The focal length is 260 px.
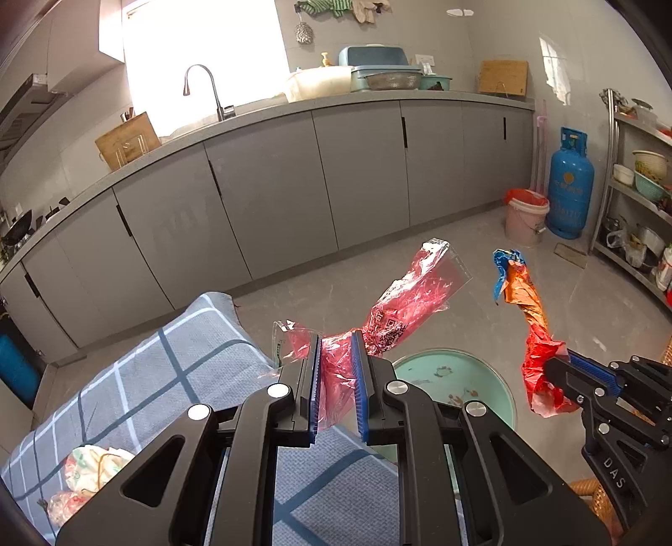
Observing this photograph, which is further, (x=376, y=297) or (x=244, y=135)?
(x=376, y=297)

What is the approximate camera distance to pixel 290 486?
16.2 centimetres

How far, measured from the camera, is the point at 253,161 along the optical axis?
881 millimetres

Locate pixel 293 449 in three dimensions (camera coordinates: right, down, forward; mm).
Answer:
(-35, 154, 192)

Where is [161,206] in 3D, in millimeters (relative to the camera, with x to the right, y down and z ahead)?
(-670, -269, 830)

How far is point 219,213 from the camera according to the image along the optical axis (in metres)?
0.940

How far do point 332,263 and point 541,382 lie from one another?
1.168m

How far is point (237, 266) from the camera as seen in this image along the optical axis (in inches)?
42.87

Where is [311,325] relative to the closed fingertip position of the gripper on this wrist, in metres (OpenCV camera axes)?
(-0.084, 0.158, 0.861)

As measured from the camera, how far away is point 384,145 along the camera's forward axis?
101.6 centimetres

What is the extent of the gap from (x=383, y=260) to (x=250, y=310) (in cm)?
66.7

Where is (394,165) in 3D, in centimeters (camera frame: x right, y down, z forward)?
(27.9, -50.0, 108.5)

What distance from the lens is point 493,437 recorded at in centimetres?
4.9

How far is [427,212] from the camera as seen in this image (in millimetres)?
1297

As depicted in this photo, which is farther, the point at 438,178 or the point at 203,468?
the point at 438,178

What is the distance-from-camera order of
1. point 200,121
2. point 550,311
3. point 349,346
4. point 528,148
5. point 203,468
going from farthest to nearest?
point 528,148, point 200,121, point 550,311, point 349,346, point 203,468

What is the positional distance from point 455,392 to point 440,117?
1.196 metres

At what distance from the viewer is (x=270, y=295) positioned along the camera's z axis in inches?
46.03

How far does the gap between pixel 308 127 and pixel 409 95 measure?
0.485 meters

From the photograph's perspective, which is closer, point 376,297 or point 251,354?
point 251,354

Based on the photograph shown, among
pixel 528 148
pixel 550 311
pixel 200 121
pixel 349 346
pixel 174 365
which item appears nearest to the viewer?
pixel 349 346

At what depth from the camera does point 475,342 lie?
2.559 ft

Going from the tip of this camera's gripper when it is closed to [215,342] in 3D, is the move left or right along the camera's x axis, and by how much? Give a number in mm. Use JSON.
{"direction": "left", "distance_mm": 157}

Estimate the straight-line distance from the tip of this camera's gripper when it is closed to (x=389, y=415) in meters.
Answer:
0.067

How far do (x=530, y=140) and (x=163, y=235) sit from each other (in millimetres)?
2294

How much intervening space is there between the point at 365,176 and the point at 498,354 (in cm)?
88.6

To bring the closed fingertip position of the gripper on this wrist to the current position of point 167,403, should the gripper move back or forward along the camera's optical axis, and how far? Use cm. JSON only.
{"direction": "forward", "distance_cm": 10.9}
